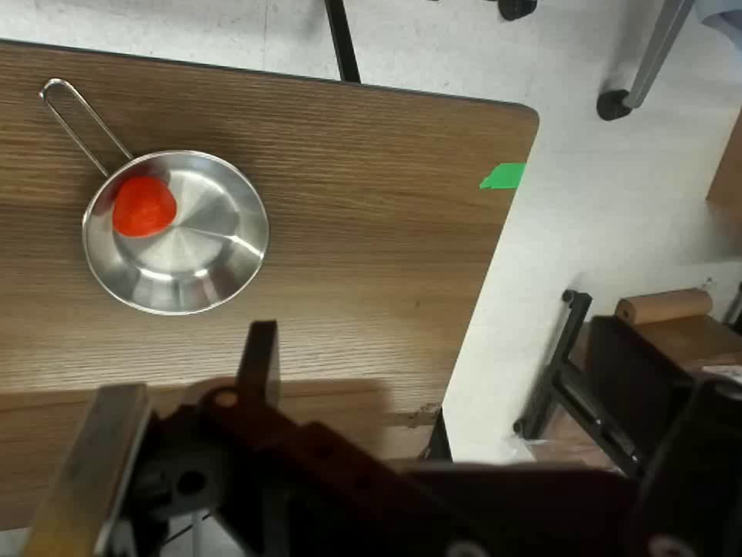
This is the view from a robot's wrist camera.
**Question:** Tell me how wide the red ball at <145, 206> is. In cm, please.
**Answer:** 4.3 cm

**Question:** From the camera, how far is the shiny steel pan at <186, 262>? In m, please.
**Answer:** 0.452 m

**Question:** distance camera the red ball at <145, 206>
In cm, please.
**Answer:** 39.1 cm

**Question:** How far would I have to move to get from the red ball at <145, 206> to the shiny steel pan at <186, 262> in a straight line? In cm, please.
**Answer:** 7.2 cm

